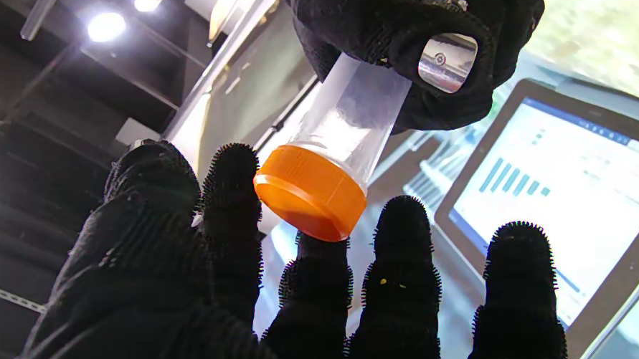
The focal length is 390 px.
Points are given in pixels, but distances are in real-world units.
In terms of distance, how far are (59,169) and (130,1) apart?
2268mm

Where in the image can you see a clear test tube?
[356,105]

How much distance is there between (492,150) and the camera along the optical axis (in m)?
0.86

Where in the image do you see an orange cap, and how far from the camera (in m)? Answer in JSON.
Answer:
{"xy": [309, 193], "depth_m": 0.120}

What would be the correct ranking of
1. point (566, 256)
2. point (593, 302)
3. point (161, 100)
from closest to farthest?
point (593, 302)
point (566, 256)
point (161, 100)

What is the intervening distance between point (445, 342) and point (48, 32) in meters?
5.25

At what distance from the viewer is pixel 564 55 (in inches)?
25.71

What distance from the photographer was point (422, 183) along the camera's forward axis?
3.096 feet

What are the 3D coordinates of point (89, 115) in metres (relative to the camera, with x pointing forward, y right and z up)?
(4.311, -2.625, 0.735)

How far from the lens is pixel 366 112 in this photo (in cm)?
14.0

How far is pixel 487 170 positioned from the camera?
84.2cm

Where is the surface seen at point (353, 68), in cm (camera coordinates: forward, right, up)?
(14.7, 1.2, 4.1)

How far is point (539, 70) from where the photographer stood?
88.2 cm

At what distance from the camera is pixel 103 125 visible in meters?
4.36

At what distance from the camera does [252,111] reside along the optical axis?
1784 mm

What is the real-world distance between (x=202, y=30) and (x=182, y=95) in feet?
3.73

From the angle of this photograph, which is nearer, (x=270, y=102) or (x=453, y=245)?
(x=453, y=245)

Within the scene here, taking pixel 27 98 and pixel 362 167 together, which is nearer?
pixel 362 167

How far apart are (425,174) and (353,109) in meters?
0.85
